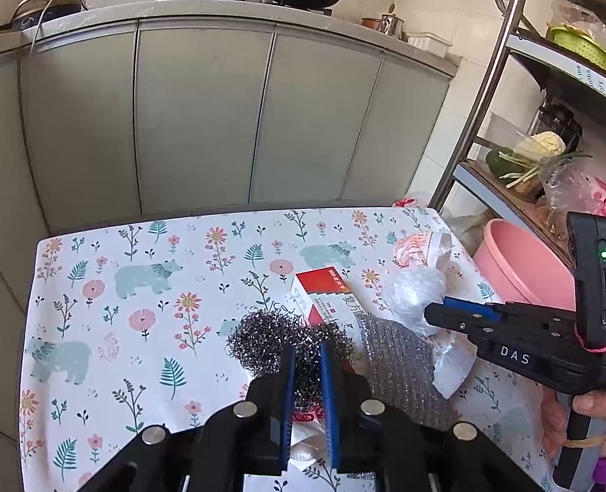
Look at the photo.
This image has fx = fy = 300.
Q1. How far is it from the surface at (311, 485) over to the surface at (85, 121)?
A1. 38.4 inches.

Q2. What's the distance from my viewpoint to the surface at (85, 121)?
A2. 25.5 inches.

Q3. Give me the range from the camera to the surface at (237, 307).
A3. 9.5 inches.

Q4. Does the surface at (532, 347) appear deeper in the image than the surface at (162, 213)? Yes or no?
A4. No.

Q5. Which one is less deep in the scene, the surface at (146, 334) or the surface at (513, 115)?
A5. The surface at (146, 334).

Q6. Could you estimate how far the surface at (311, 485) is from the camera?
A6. 5.6 inches.

